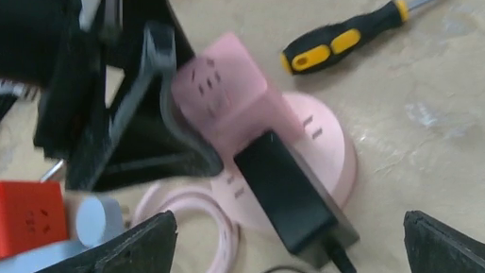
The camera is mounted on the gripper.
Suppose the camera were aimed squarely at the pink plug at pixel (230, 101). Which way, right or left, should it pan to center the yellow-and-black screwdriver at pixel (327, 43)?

right

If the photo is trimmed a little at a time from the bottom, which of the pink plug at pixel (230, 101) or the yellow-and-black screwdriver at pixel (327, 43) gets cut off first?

the pink plug

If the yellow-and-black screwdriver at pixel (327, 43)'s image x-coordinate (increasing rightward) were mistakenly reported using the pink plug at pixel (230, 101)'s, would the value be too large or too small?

too small

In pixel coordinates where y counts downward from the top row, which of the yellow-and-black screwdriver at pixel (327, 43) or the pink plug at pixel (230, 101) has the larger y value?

the pink plug

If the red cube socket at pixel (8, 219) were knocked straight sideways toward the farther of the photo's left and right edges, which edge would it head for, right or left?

right

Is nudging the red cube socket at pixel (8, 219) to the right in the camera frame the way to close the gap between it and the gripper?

yes

